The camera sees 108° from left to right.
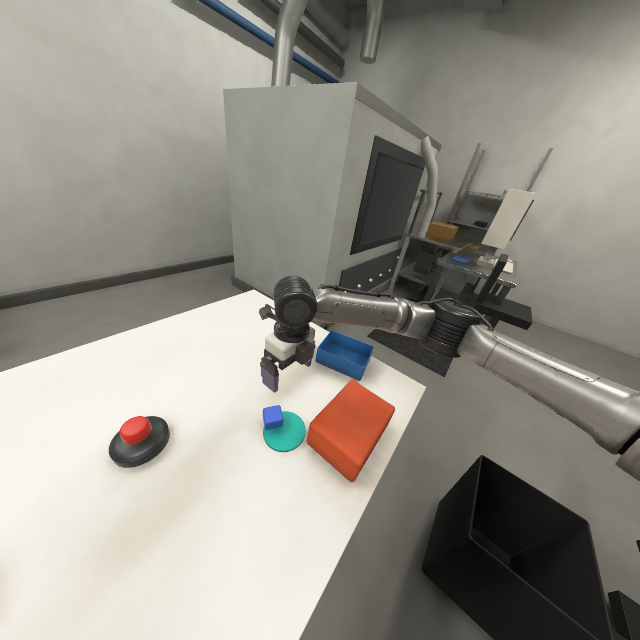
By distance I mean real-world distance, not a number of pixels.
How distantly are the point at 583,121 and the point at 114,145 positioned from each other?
4781mm

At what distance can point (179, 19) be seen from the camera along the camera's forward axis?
2.121m

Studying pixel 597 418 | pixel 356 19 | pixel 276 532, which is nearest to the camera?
pixel 597 418

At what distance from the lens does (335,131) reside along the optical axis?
1542 mm

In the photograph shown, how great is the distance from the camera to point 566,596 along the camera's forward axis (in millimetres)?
771

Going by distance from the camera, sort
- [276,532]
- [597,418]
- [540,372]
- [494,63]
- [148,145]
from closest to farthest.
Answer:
1. [597,418]
2. [540,372]
3. [276,532]
4. [148,145]
5. [494,63]

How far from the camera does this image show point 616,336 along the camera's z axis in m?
2.905

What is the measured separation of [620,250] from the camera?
8.678 feet

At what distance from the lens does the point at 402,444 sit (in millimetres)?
1481

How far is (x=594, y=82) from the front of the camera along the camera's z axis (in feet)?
7.754

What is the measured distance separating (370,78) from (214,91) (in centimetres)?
243.5

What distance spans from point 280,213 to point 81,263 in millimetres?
2076

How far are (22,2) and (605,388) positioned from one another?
11.316ft

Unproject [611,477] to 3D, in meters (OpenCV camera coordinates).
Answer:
(1.882, 1.017, 1.492)

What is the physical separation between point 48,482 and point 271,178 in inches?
86.89

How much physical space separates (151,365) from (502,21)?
4.686 meters

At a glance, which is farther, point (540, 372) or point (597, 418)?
point (540, 372)

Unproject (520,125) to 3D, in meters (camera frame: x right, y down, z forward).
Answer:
(2.401, -2.329, 2.766)

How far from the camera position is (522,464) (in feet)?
4.860

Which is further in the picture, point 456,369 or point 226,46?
point 226,46

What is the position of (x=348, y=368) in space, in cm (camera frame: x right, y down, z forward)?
(8.8, 14.9, 71.2)

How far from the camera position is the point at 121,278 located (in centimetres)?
257.9
